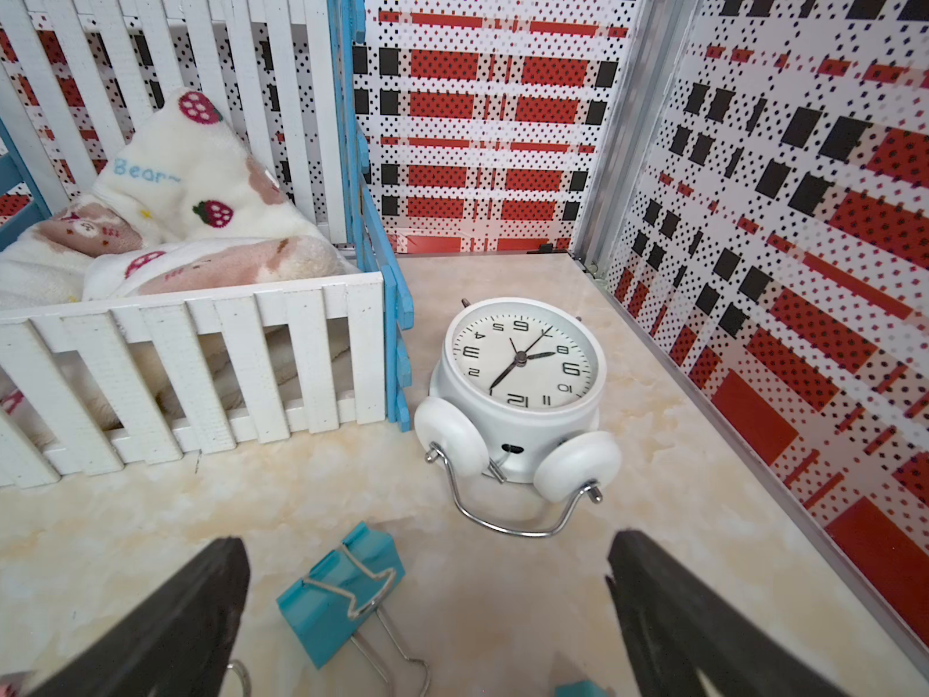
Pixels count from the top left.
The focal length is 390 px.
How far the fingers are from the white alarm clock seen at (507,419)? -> 12.8 cm
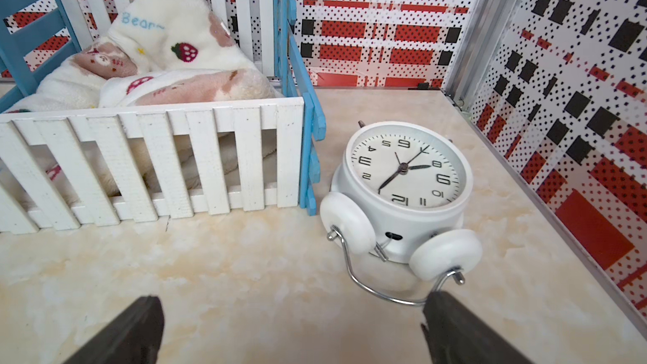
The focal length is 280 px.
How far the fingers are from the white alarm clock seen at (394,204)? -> 13.3 cm
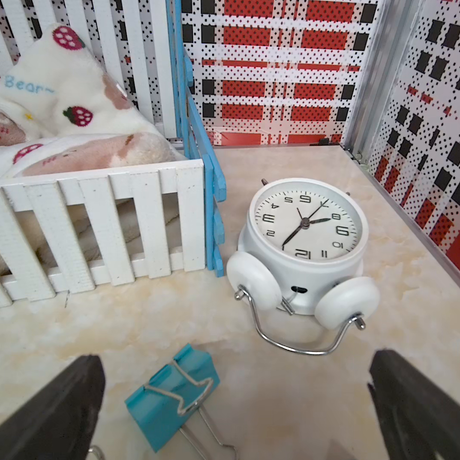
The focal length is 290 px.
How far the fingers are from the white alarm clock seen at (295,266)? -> 12.8 cm
